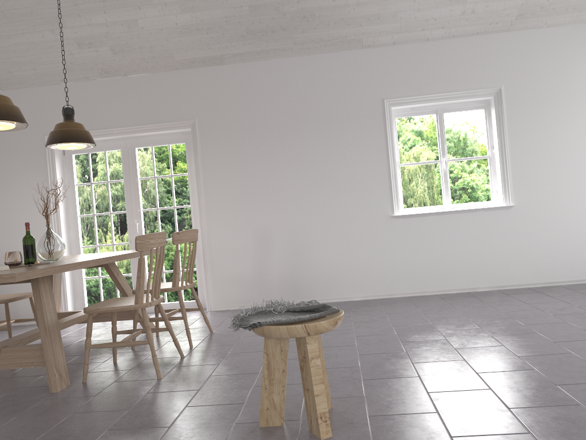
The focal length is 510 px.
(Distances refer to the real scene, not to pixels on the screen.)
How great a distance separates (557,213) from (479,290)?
1.11 metres

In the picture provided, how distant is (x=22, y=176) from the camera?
18.6 ft

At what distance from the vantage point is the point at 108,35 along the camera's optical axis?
514cm

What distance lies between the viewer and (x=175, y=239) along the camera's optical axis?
3.94 m

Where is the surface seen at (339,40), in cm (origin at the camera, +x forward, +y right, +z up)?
(526, 48, 185)

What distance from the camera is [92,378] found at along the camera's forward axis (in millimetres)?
3269

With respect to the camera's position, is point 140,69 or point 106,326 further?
point 140,69

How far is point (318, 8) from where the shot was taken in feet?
16.3

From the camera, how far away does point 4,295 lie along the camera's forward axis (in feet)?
14.9

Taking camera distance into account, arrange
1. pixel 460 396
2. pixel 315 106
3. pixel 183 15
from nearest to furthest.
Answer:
pixel 460 396 < pixel 183 15 < pixel 315 106

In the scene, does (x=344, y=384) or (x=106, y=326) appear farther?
(x=106, y=326)

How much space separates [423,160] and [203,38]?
2.65m

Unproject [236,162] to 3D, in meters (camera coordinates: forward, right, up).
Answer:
(5.47, -0.61, 0.62)

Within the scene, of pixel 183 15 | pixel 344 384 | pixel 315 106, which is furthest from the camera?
pixel 315 106

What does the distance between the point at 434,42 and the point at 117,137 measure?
360cm

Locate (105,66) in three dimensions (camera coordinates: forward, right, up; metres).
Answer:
(5.46, -2.02, 1.65)

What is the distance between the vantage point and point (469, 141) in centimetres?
547

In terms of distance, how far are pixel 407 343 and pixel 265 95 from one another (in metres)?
3.14

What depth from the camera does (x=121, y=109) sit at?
5.58 metres

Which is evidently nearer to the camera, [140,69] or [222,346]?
[222,346]

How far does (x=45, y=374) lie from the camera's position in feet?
11.3

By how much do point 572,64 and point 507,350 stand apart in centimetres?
353

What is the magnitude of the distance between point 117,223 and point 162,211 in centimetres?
54
